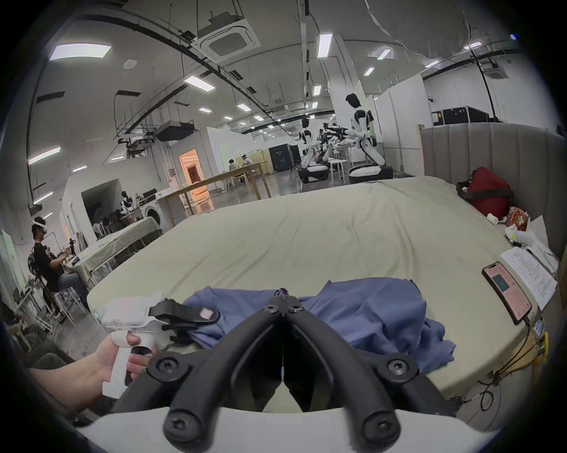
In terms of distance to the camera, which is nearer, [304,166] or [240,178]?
[304,166]

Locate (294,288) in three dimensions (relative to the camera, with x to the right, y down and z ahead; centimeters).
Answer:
(2.3, 12.9, 33.3)

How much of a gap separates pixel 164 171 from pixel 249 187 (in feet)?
13.733

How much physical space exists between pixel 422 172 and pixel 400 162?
2.358m

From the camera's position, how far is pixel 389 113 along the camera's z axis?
7.841ft

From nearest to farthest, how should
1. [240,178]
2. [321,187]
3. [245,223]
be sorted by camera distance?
[245,223] < [321,187] < [240,178]

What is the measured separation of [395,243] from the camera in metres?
0.375

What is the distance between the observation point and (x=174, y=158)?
6.585 meters

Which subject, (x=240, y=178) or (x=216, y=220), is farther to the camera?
(x=240, y=178)

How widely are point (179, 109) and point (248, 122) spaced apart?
12.118ft

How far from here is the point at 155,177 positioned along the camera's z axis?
19.860 feet

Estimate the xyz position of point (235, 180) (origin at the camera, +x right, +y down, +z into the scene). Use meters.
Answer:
(-2.078, -1.983, 6.874)

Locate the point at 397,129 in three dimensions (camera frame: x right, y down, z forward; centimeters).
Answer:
(217.6, -186.5, 234.8)

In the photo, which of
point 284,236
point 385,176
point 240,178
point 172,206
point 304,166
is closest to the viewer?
point 284,236

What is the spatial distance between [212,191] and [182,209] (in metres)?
4.663

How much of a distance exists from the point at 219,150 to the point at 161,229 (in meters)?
6.106

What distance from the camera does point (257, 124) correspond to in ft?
24.139

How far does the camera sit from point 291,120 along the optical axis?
7266mm

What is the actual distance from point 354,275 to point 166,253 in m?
0.827

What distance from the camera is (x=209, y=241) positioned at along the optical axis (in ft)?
2.292

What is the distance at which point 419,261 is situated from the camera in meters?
0.290

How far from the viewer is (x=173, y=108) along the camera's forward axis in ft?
18.282

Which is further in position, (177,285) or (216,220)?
(216,220)
